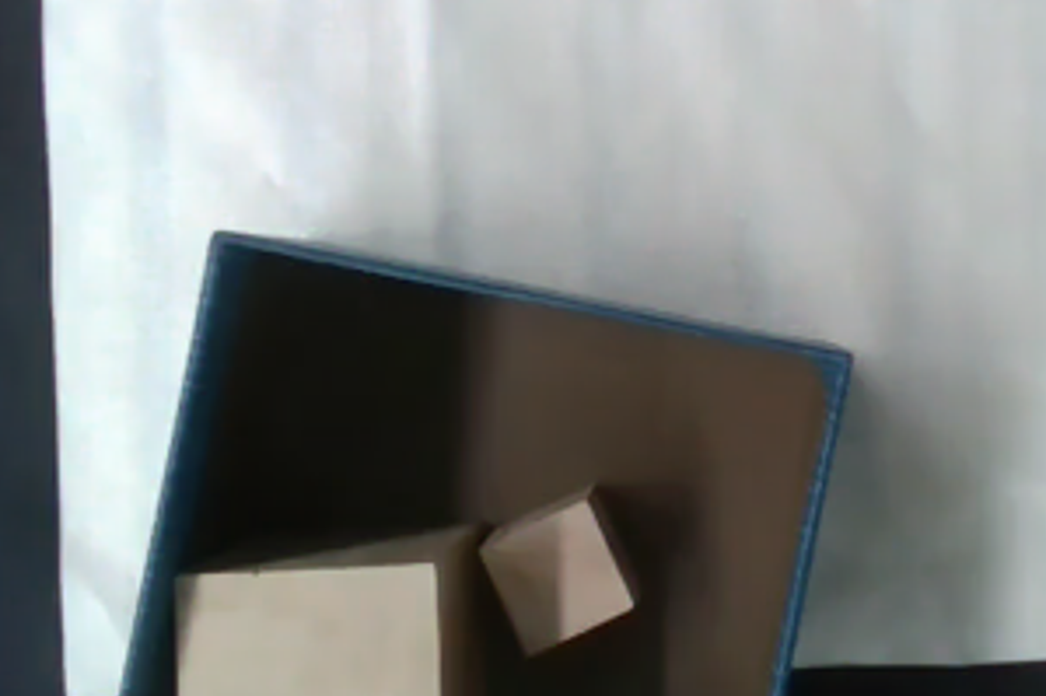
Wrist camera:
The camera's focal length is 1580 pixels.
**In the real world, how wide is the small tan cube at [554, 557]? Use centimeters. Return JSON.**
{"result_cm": 3.1}

